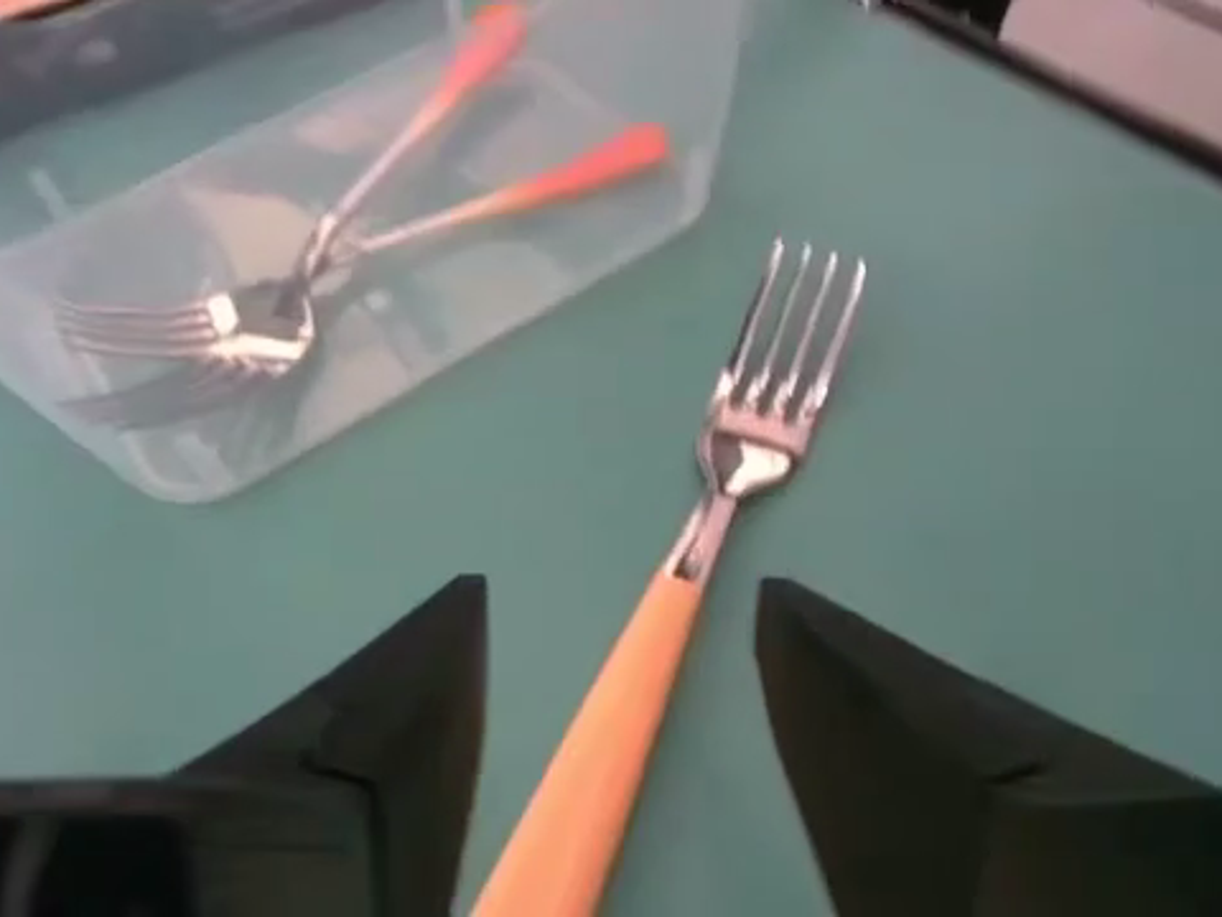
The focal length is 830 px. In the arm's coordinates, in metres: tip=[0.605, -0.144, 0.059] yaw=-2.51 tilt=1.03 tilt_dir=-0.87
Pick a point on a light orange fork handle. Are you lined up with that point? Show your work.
Light orange fork handle: at (619, 734)
Where the gripper would land if lowered vertically: (639, 729)
Gap right in the picture ~ -0.004 m
Gap up in the picture ~ -0.001 m
Picture right, in the arm's axes = (cos(yaw), sin(yaw)) = (cos(-2.51), sin(-2.51)) = (-0.807, -0.590)
Picture up, in the arm's axes = (-sin(yaw), cos(yaw)) = (0.590, -0.807)
Move = gap right * picture right + gap up * picture up = -0.004 * (-0.807, -0.590) + (-0.001) * (0.590, -0.807) = (0.003, 0.003) m
New position = tip + move = (0.605, -0.144) + (0.003, 0.003) = (0.608, -0.141) m
Length of the move = sqrt(0.003**2 + 0.003**2) = 0.004 m
Lined up (within 0.02 m)? 0.004 < 0.02, so yes
